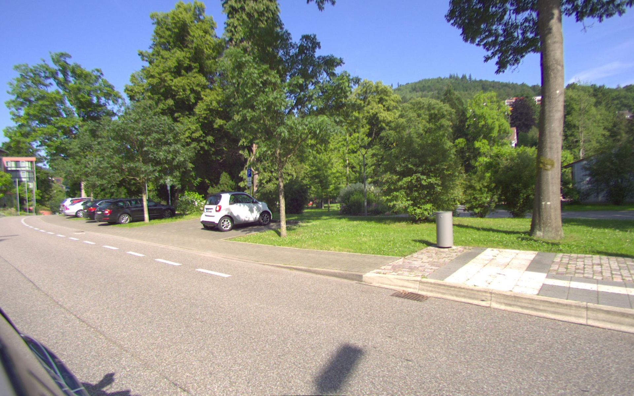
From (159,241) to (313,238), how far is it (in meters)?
5.81

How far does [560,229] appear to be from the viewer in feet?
24.9

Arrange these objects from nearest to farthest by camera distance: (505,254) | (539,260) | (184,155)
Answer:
1. (539,260)
2. (505,254)
3. (184,155)

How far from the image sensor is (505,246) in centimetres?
715

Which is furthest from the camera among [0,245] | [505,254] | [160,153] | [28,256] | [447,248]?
[160,153]

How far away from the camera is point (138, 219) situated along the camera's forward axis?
1964 cm

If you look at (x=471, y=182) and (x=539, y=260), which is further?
(x=471, y=182)

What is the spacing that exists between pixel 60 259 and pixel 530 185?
15378mm

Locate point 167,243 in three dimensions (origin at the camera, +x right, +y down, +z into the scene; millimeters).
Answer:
(-4899, 1538, 11133)

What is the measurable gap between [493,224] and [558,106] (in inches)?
164

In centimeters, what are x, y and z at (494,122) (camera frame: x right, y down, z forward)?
(4394, -1731, 7928)

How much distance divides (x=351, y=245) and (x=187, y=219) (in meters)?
14.3

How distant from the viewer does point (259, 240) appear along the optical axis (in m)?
10.6

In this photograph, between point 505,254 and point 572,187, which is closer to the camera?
point 505,254

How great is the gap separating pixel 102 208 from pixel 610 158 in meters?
28.8

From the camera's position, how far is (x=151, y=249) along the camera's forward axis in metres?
10.1

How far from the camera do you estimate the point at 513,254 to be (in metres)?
6.28

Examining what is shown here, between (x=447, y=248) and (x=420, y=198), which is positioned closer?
(x=447, y=248)

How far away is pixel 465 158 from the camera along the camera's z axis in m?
10.4

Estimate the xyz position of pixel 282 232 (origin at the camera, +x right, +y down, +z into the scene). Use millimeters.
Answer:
(-1082, 1273, 12067)

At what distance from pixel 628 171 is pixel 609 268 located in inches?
705

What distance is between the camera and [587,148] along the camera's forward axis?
231 ft

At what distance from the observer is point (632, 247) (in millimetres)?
6281
